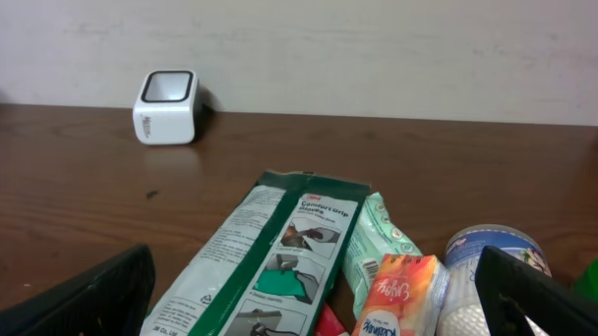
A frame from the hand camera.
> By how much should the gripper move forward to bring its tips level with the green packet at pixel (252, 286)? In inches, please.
I'd say 4.6 inches.
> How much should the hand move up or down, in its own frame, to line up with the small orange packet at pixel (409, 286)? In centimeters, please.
It's 10.6 centimeters down.
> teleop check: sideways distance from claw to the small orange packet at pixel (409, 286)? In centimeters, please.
Something like 6.9 centimeters right.
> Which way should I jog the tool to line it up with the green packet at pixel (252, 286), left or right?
Left, no doubt.
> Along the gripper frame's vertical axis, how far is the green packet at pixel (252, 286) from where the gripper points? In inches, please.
Shift 5.1 inches down.
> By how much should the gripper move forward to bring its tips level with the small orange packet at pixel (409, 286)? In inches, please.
It's 3.8 inches.
